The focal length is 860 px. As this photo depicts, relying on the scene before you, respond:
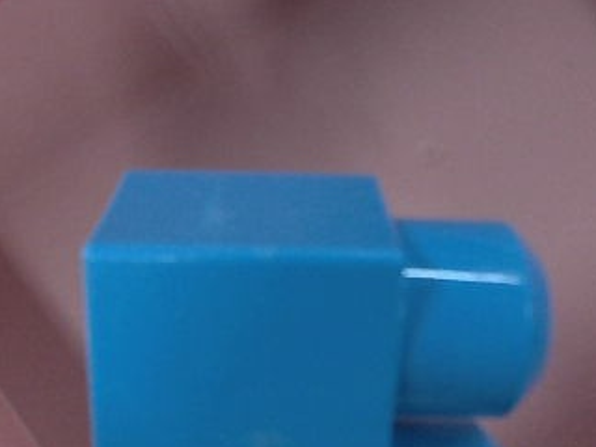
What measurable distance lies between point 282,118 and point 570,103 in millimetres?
88

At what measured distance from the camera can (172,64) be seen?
0.870 feet

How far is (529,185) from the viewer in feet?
0.891

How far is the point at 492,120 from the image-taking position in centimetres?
27.0

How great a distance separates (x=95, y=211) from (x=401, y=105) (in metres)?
0.100

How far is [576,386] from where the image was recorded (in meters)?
0.276

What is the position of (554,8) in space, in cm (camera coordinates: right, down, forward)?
(7.7, -6.5, 26.9)

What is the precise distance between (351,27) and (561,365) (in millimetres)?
124

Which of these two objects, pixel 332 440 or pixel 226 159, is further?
pixel 226 159

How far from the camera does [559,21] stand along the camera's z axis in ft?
0.885

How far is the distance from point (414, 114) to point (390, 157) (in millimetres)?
15

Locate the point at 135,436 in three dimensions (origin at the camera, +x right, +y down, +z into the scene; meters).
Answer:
(-0.021, 0.027, 0.108)

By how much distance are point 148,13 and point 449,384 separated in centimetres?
18.4

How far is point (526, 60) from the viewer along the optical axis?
0.885 ft

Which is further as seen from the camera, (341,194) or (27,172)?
(27,172)

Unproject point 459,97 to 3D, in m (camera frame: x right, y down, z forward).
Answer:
(0.049, -0.038, 0.269)

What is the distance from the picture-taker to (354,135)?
268 mm

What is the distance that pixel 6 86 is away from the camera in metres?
0.263

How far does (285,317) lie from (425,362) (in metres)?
0.022

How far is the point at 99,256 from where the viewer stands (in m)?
0.100

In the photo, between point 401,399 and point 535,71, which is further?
point 535,71
